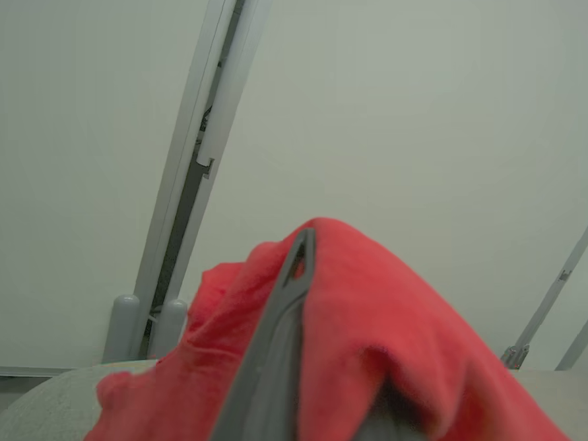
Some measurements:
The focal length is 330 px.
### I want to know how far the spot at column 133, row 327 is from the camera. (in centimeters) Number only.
56.9

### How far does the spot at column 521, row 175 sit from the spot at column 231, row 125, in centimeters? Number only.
63.9

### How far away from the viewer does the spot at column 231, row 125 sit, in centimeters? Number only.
48.9

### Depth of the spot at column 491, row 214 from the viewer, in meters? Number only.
0.708

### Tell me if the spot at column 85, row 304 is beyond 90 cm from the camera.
no

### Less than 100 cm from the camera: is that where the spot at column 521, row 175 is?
yes

